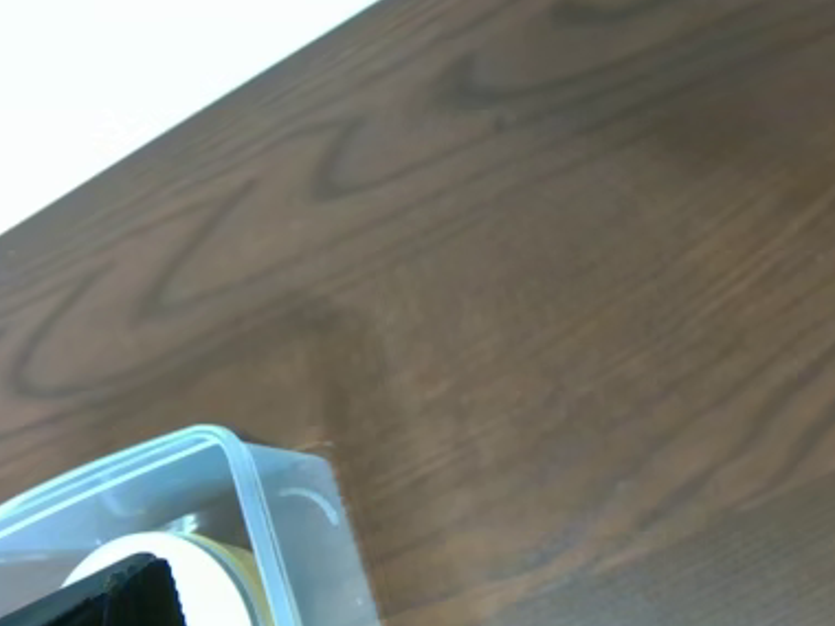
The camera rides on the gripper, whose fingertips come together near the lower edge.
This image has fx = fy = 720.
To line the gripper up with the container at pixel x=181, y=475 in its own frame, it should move 153 millimeters left and 113 millimeters down.
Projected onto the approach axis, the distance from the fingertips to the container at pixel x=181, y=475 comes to 204 millimeters.
